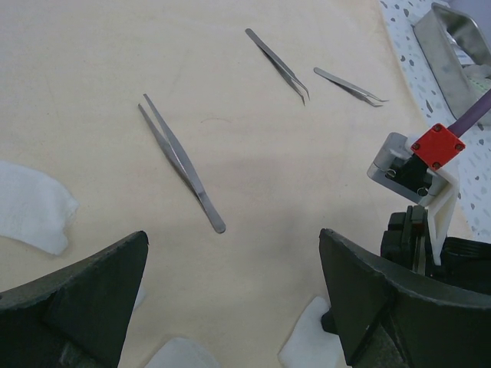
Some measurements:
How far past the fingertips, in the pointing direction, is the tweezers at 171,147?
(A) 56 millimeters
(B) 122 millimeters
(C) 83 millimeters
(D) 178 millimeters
B
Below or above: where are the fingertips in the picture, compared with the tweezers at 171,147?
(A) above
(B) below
B
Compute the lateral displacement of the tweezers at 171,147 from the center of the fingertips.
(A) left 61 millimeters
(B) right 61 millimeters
A
